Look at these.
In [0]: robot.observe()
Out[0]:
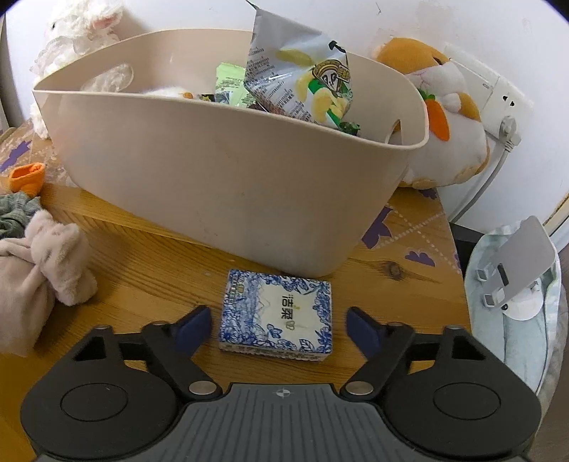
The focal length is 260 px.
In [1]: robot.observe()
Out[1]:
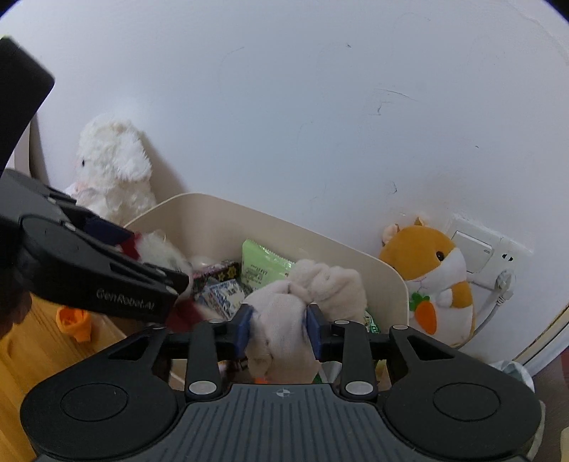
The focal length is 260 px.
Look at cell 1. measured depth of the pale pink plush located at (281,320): 12.1 cm
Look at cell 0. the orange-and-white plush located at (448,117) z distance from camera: 19.4 cm
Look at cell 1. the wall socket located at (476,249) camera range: 29.3 cm
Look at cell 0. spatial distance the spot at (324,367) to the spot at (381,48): 31.8 cm
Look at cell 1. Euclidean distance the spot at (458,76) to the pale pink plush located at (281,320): 29.2 cm
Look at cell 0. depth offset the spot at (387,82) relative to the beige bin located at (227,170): 8.9 cm
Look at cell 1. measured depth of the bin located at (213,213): 33.4 cm
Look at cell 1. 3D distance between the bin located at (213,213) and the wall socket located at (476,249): 35.8 cm
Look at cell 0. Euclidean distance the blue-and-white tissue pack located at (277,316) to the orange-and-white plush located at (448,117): 23.2 cm
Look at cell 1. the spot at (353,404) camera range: 5.2 cm
